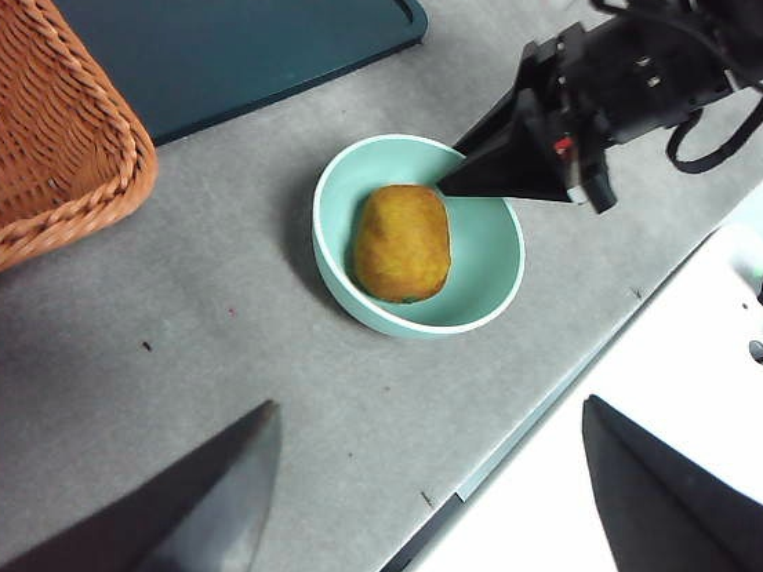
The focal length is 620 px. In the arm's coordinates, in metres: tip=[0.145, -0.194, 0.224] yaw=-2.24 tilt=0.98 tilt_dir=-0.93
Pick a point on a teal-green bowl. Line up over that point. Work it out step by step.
Teal-green bowl: pixel (486, 270)
Going straight down, the gripper lands at: (275, 560)
Gap right in the image ≈ 0.096 m
Gap up in the image ≈ 0.154 m
Image right, in the arm's axes = (cos(yaw), sin(yaw)) = (cos(-2.24), sin(-2.24)) = (-0.620, -0.784)
Image up, in the arm's axes = (-sin(yaw), cos(yaw)) = (0.784, -0.620)
Move = gap right · image right + gap up · image up = 0.096 · (-0.620, -0.784) + 0.154 · (0.784, -0.620) = (0.061, -0.171) m
Target = tip + move = (0.145, -0.194) + (0.061, -0.171) = (0.206, -0.365) m
Distance to move = √(0.061² + (-0.171)²) = 0.182 m
Lined up already (within 0.02 m)? 0.182 ≥ 0.02, so no
